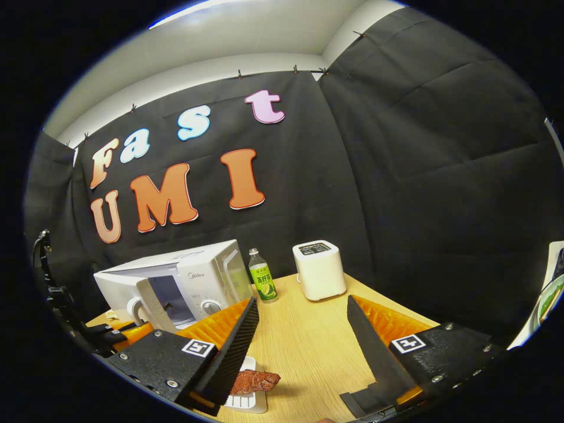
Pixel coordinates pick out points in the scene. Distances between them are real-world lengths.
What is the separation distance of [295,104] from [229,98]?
1.333ft

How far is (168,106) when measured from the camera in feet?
2.822

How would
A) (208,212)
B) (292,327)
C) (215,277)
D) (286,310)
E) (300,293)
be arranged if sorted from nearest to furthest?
(215,277) → (292,327) → (286,310) → (300,293) → (208,212)

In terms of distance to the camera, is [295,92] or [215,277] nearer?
[215,277]

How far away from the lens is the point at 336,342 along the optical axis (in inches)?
11.28

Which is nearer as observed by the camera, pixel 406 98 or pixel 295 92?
pixel 406 98

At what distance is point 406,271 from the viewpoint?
661 mm

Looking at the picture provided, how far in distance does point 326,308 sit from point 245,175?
29.16 inches

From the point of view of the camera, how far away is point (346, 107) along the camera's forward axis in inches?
34.91

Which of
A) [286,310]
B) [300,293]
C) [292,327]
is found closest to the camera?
[292,327]

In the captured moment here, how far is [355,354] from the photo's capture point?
0.229 metres

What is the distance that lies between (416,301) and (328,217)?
64.7 centimetres

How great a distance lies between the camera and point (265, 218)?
2.935ft

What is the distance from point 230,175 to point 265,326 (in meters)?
0.753

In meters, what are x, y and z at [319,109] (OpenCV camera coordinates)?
(0.209, -0.700, 0.967)

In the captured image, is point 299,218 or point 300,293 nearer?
point 300,293

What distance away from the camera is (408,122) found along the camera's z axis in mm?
536

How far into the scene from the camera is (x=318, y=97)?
98.3 centimetres

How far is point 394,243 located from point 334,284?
440 mm

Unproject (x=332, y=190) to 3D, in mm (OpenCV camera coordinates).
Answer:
(254, -120, 918)

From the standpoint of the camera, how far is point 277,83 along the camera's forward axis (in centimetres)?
98.2

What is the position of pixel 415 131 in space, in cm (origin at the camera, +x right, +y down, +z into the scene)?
(49.5, -35.3, 52.3)

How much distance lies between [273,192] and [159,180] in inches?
24.40
